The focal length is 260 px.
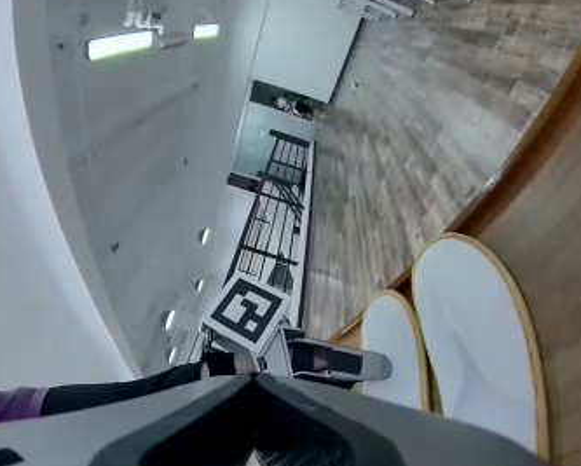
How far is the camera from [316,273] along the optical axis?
3114 mm

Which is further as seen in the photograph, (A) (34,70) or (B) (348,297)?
(B) (348,297)

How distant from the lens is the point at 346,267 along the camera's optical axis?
2296 millimetres

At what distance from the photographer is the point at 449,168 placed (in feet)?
4.274

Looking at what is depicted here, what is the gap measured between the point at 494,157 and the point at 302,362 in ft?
4.076

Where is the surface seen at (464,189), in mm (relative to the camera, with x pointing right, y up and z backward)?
(821, 208, -1149)

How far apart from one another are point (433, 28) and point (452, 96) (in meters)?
0.947

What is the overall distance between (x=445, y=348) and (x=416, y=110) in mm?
2083

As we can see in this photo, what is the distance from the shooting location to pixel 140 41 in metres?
2.431

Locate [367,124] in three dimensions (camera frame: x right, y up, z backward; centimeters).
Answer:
(89.8, 124.4, -294.0)

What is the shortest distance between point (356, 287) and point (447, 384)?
1.838 metres

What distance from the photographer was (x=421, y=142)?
65.38 inches

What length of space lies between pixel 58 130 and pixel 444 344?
187.1 cm

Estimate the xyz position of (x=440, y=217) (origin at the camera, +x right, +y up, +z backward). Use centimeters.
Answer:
(76.0, 8.4, -127.4)

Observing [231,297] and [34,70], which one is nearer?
[231,297]

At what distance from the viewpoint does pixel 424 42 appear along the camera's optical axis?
1.907 m

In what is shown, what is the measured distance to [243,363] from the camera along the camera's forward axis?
223 mm

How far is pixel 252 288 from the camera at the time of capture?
25.3 cm

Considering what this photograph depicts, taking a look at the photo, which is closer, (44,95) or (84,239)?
(44,95)

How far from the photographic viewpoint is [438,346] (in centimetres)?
20.8

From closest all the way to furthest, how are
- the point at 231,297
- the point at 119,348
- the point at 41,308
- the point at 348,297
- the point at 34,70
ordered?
the point at 231,297 < the point at 34,70 < the point at 348,297 < the point at 41,308 < the point at 119,348

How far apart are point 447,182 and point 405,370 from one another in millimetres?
1325

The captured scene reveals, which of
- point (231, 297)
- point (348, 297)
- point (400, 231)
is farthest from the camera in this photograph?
point (348, 297)
